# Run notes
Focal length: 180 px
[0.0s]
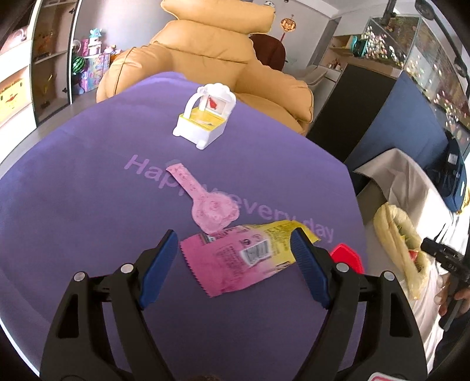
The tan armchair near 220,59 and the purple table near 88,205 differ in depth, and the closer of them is the purple table.
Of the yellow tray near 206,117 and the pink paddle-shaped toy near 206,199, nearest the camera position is the pink paddle-shaped toy.
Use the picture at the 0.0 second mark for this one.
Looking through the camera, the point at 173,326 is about 10.1 cm away.
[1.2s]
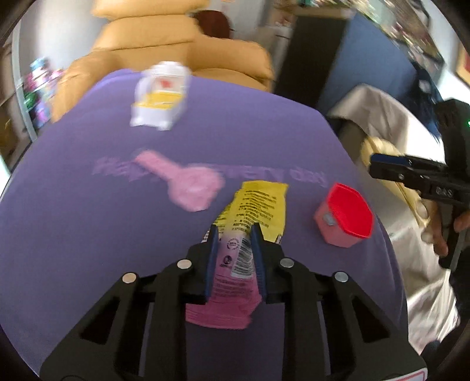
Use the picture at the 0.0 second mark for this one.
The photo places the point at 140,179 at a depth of 17.6 cm.
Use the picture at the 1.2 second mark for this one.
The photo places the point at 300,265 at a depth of 7.3 cm.
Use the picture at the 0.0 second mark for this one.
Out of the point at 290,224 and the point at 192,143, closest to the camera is the point at 290,224.
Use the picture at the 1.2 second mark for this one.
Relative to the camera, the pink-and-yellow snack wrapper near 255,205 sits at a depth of 14.3 cm.
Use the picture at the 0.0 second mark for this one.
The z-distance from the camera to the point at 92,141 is 17.9 cm.
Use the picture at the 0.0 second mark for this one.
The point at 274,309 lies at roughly 13.6 cm from the camera.
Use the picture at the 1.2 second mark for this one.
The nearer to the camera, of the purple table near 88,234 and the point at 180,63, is the purple table near 88,234.
